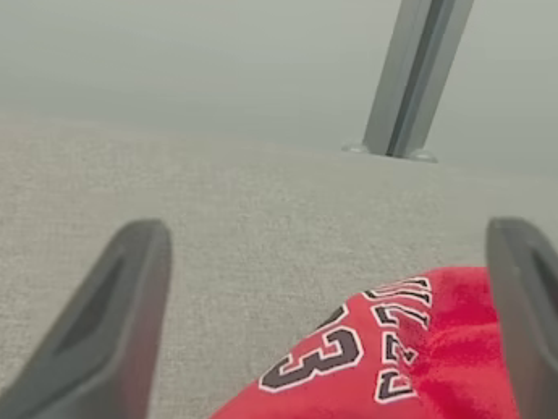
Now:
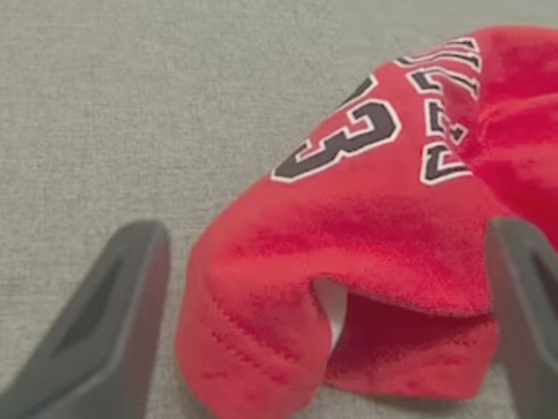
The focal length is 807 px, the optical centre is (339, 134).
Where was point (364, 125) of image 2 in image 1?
[335, 349]
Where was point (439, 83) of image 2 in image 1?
[396, 318]
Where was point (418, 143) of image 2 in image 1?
[375, 368]
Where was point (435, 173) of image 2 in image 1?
[387, 395]
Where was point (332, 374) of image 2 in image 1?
out of view
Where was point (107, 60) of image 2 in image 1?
hidden
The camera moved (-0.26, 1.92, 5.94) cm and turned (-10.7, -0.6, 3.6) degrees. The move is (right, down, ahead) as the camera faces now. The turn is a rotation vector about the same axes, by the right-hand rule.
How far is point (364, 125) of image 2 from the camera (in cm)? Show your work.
Match in image 1: (335, 349)
Lens distortion: small
Corrected for the turn = (335, 349) rotated by (10.7, 0.6, -3.6) degrees = (352, 193)
Parallax in y = 193 − 125 = 68 px
Pixels from centre = 193 − 134 = 59 px
Depth = (focal length × move down − pixels from centre × move ahead) ÷ parallax = (807 × 1.92 − 59 × 5.94) ÷ 68 = (1549.44 − 350.46) ÷ 68 = 1198.98 ÷ 68 = 17.6 cm
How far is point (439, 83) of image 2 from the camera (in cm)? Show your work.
Match in image 1: (396, 318)
Lens distortion: small
Corrected for the turn = (396, 318) rotated by (10.7, 0.6, -3.6) degrees = (410, 160)
Parallax in y = 160 − 83 = 77 px
Pixels from centre = 160 − 134 = 26 px
Depth = (focal length × move down − pixels from centre × move ahead) ÷ parallax = (807 × 1.92 − 26 × 5.94) ÷ 77 = (1549.44 − 154.44) ÷ 77 = 1395 ÷ 77 = 18.1 cm
